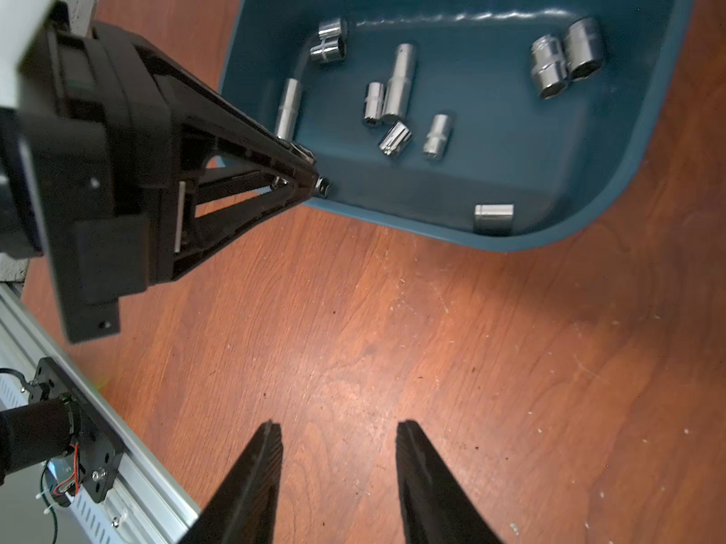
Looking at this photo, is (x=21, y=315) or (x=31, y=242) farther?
(x=21, y=315)

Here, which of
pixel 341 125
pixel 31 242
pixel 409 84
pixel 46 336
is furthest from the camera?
pixel 46 336

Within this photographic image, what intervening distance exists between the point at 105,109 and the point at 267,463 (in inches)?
3.80

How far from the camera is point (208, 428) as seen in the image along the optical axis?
281 millimetres

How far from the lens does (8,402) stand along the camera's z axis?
0.417 metres

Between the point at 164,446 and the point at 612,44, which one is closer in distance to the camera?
the point at 612,44

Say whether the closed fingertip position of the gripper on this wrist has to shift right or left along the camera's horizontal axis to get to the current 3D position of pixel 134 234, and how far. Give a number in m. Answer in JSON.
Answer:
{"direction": "left", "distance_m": 0.065}

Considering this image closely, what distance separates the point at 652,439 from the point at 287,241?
256mm

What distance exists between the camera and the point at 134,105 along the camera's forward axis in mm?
82

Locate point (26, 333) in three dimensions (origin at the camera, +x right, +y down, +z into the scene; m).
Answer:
(-0.503, 0.087, 0.424)

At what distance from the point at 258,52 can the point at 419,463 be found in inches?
10.66

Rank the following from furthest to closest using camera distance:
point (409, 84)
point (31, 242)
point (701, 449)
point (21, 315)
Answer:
point (21, 315), point (409, 84), point (701, 449), point (31, 242)

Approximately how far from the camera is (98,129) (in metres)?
0.072

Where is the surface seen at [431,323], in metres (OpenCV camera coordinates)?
(0.046, 0.033, 0.212)

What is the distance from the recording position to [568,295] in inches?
7.27

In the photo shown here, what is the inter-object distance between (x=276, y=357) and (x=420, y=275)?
138mm

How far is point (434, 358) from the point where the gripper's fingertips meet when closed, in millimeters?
126

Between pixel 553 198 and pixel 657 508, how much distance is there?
15.9 cm

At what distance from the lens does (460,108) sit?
8.29 inches

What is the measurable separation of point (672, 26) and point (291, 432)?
0.984 feet

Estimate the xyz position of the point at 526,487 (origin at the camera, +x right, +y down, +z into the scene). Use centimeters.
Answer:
(9.5, 11.8, 18.8)

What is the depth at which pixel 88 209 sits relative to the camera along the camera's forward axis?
77 millimetres

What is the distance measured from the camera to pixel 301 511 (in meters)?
0.240

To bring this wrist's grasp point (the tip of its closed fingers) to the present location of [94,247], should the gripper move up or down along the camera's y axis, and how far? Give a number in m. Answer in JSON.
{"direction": "up", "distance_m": 0.056}

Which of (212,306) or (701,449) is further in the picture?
(212,306)

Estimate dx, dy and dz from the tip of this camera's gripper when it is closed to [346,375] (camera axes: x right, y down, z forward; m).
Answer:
(-0.008, 0.024, 0.138)

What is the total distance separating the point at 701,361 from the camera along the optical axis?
164 millimetres
